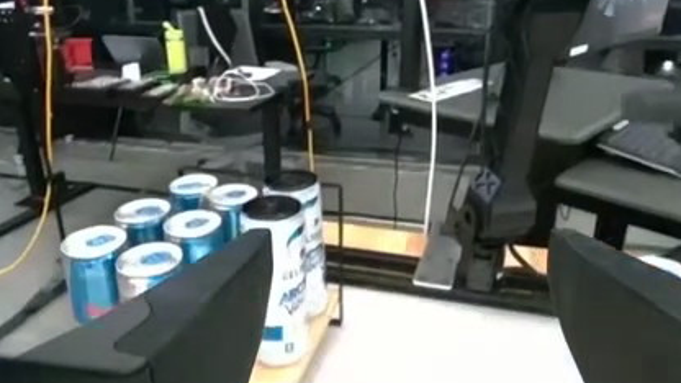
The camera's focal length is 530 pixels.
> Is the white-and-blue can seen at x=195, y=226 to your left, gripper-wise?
Yes.
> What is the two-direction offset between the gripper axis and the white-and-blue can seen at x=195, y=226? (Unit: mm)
Left 160 mm / down 168 mm.
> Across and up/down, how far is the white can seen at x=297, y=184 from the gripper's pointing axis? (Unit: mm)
Left 72 mm / down 148 mm.
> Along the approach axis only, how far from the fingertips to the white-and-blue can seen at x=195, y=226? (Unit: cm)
33.4 cm.
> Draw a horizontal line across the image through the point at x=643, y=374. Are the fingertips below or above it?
Above.
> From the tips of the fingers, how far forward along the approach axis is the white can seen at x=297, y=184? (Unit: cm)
38.7 cm.
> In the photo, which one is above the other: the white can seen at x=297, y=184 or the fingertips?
The white can seen at x=297, y=184.
